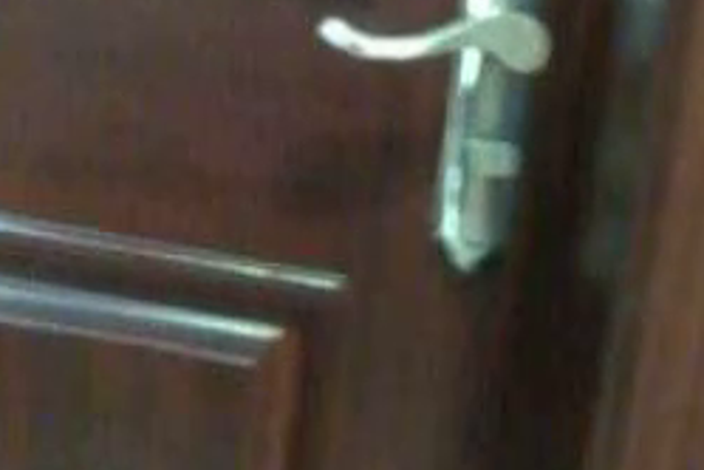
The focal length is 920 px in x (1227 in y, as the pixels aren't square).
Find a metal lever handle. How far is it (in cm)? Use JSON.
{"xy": [515, 38], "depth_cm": 49.1}
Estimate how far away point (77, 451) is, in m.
0.554
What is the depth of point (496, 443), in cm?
56.7
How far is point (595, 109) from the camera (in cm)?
50.6
